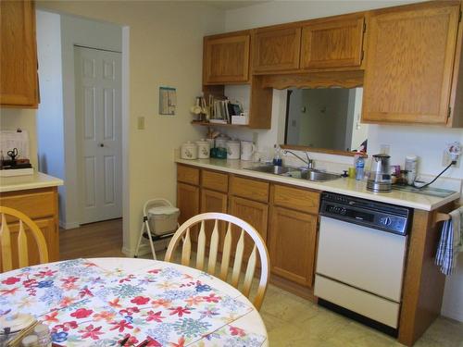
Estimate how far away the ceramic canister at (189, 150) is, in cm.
376.6
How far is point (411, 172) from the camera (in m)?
2.713
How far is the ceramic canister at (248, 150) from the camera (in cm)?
374.6
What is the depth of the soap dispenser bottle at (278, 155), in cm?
354.7
